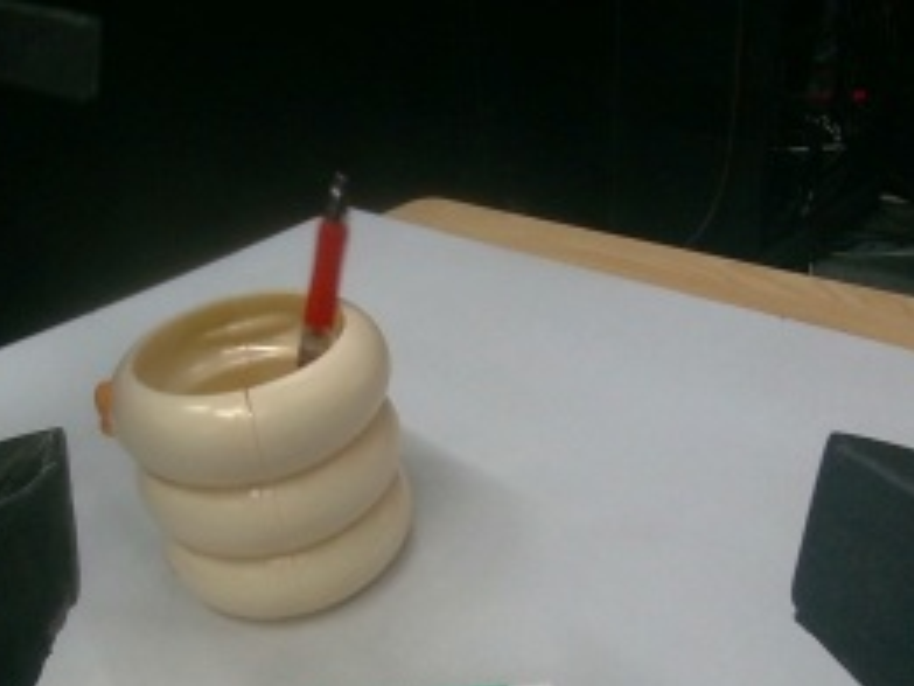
If the robot turns its camera a little to the left, does the cup move toward the middle of the view? Return JSON. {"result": "yes"}
If the cup were pushed to the left in the image, would it end up nearer the photo's centre? Return JSON. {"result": "no"}
